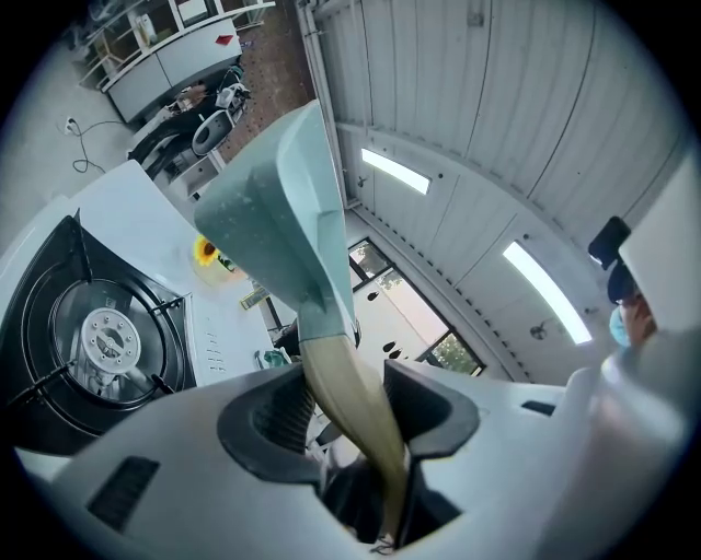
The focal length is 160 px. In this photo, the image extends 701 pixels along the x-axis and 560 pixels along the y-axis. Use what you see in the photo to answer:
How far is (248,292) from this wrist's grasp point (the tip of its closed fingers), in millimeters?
752

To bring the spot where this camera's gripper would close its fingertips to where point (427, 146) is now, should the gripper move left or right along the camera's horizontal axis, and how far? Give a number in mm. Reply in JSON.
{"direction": "right", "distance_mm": 891}

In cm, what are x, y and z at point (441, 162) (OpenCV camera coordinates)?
(99.9, -126.8, 142.2)

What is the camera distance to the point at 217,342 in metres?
0.33

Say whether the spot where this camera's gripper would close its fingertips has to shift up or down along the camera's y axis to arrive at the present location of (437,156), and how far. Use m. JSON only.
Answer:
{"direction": "up", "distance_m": 1.388}

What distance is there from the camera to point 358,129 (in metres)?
2.02

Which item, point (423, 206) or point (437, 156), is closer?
point (437, 156)

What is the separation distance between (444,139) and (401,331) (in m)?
2.88

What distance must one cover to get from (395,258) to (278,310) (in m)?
2.44

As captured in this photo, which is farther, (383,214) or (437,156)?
(383,214)

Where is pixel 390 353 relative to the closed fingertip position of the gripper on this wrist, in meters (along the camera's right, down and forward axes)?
(0.697, 1.215, 2.526)

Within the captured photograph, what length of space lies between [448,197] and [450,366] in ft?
8.87

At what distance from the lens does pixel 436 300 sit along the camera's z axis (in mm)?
2774

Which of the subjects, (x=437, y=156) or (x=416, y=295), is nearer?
(x=437, y=156)

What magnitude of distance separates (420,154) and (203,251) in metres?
2.47

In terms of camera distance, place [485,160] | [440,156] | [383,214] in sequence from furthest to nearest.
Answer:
[383,214] → [440,156] → [485,160]

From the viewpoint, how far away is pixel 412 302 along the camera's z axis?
3.00m

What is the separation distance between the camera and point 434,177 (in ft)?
5.96

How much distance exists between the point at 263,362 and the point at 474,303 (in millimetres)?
3076

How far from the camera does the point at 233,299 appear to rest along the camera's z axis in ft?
1.74

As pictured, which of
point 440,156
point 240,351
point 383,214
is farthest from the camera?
point 383,214

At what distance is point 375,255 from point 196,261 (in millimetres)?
3315

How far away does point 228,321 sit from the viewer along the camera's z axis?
0.43 metres

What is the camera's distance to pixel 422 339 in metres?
2.69

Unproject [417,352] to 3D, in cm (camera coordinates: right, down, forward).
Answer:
(118.6, 126.5, 259.9)

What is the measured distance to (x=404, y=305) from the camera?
9.806 ft

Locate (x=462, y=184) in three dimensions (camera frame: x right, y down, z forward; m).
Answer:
(1.318, -1.111, 1.539)
